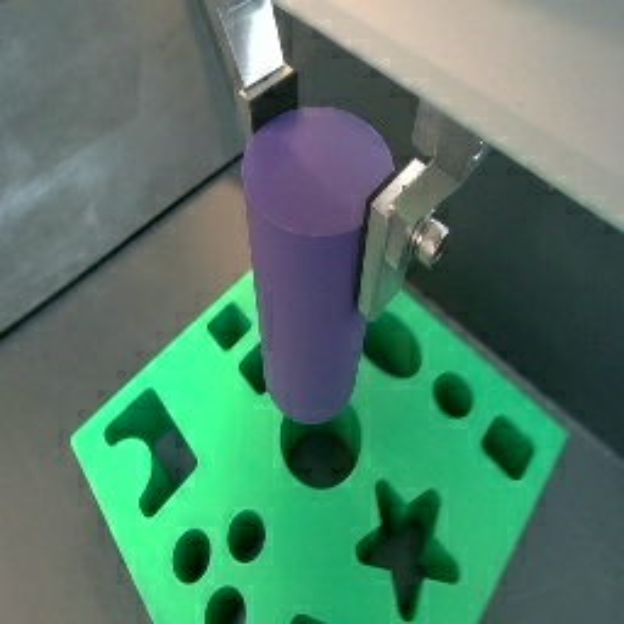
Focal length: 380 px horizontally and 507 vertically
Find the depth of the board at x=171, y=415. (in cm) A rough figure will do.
It's roughly 26 cm from the lens.
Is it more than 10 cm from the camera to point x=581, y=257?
Yep.
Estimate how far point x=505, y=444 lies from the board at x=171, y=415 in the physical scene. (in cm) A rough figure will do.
I get 23 cm.
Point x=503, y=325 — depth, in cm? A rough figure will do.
Around 31 cm.
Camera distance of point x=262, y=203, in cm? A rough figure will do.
12 cm.
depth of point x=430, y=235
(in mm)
The depth is 108 mm.
